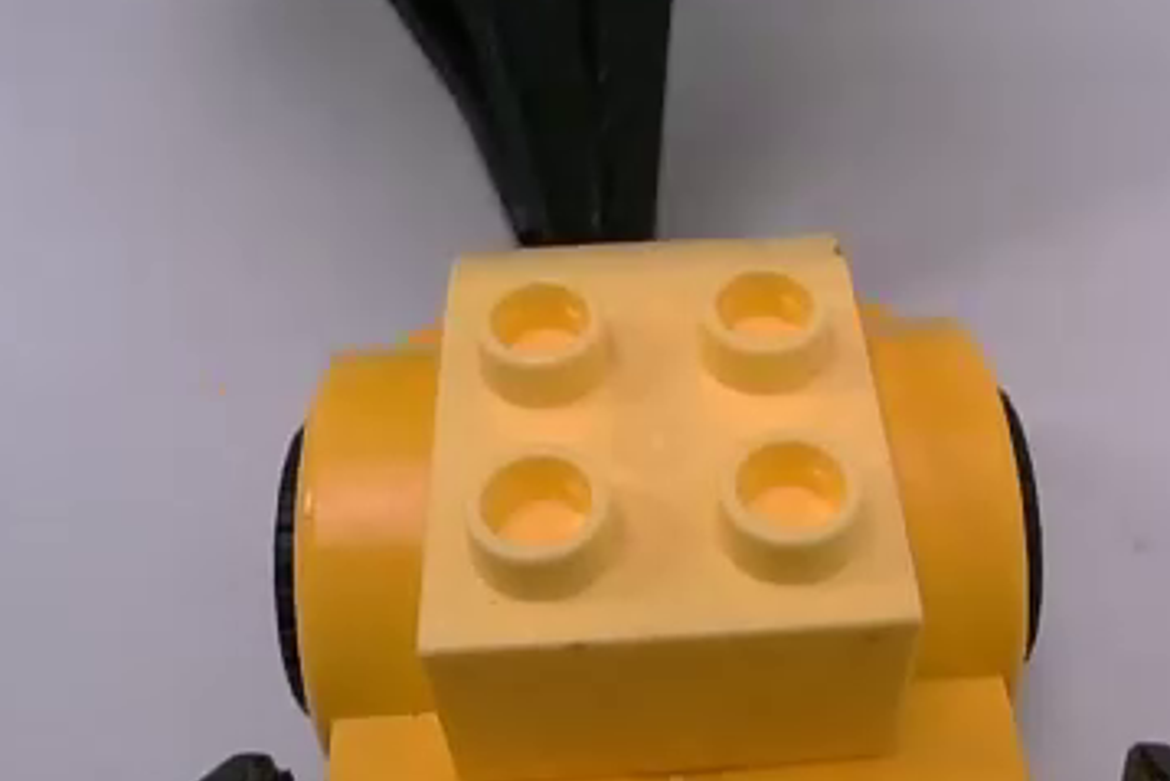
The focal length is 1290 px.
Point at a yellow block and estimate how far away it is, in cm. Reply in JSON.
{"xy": [671, 570], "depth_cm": 8.1}
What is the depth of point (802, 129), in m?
0.175
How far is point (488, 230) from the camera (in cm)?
16.3
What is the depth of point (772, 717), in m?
0.085
